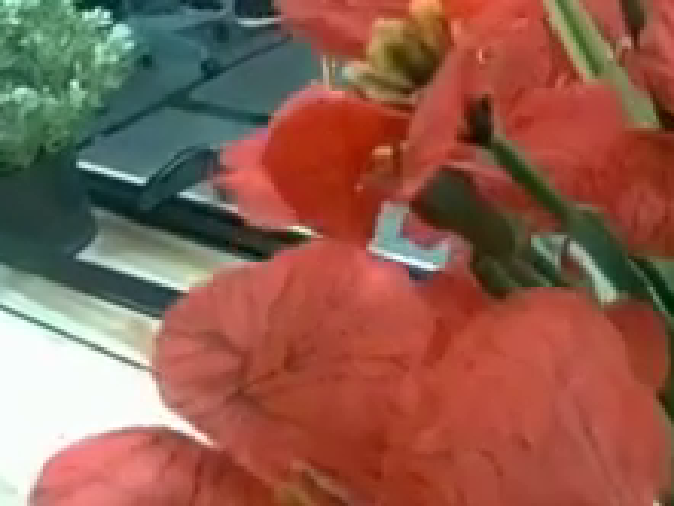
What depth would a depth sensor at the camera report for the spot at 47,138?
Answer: approx. 64.3 cm
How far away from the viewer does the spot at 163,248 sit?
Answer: approx. 69.8 cm
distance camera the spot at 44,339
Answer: approx. 33.4 cm
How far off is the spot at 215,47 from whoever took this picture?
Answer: approx. 320.0 cm
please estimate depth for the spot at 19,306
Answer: approx. 36.1 cm
